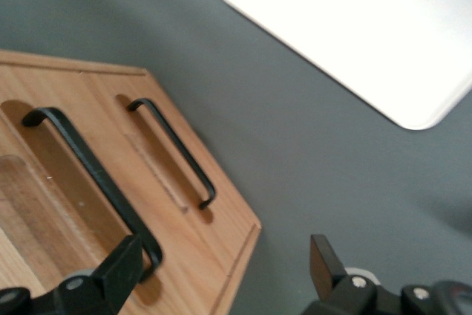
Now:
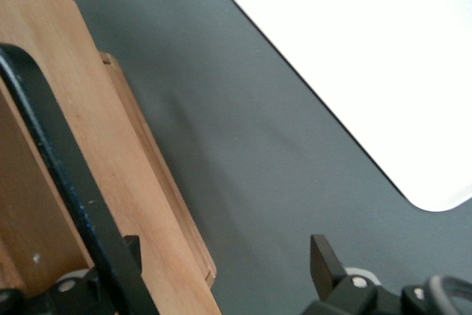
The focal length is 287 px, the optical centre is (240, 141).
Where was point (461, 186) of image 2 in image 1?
[438, 104]
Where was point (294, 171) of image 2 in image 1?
[305, 124]
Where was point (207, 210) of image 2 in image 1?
[243, 173]
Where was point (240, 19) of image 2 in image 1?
[238, 18]
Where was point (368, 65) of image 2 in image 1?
[342, 28]
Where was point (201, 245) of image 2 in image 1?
[244, 202]
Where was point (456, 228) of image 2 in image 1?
[443, 139]
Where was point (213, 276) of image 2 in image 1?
[259, 226]
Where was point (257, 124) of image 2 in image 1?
[268, 94]
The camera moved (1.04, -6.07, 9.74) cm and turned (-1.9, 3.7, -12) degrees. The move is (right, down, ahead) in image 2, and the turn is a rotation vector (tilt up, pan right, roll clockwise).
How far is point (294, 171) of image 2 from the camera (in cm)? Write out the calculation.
Same point in image 1: (305, 124)
Lens distortion: small
Corrected for the turn = (305, 124) rotated by (1.9, -3.7, 12) degrees = (289, 127)
Shift in y = 127 − 171 = -44 px
Pixels from centre = 127 − 141 = -14 px
Depth = (focal length × move down − pixels from centre × move ahead) ÷ shift = (287 × (-6.07) − (-14) × 9.74) ÷ (-44) = (-1742.09 − (-136.36)) ÷ (-44) = -1605.73 ÷ (-44) = 36.5 cm
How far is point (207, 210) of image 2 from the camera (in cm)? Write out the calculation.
Same point in image 1: (243, 173)
Lens distortion: small
Corrected for the turn = (243, 173) rotated by (1.9, -3.7, 12) degrees = (219, 162)
Shift in y = 162 − 210 = -48 px
Pixels from centre = 162 − 141 = 21 px
Depth = (focal length × move down − pixels from centre × move ahead) ÷ shift = (287 × (-6.07) − 21 × 9.74) ÷ (-48) = (-1742.09 − 204.54) ÷ (-48) = -1946.63 ÷ (-48) = 40.6 cm
